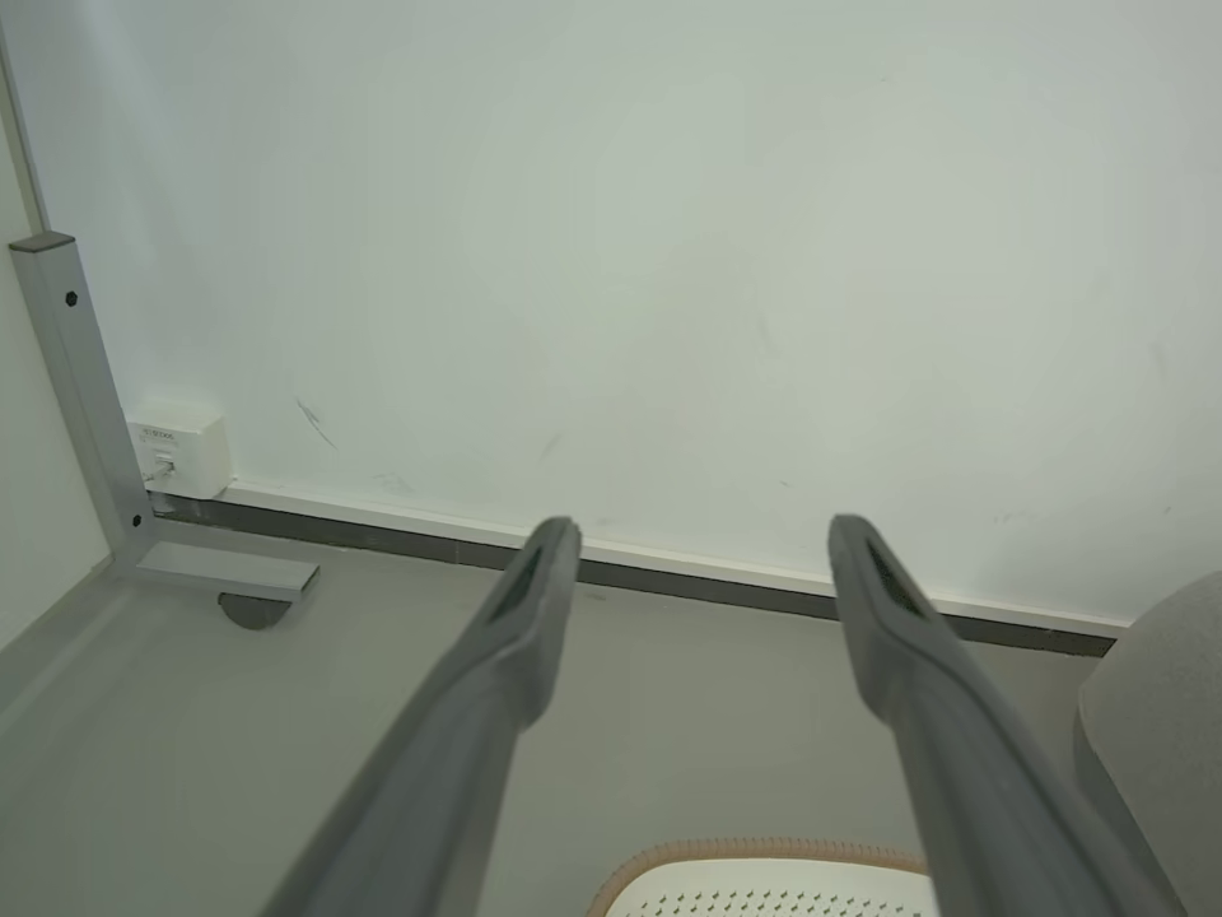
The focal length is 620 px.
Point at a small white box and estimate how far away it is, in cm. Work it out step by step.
Location: (180, 447)
Edge pixels: (174, 403), (185, 494)
Span in pixels = sqrt((185 - 174)^2 + (494 - 403)^2) = 92 px
Actual span: about 9.9 cm
Depth = focal length * actual span / span in pixels = 620 * 9.9 / 92 = 66.7 cm
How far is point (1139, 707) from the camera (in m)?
0.557
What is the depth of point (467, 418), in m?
0.673
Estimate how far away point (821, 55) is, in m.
0.503
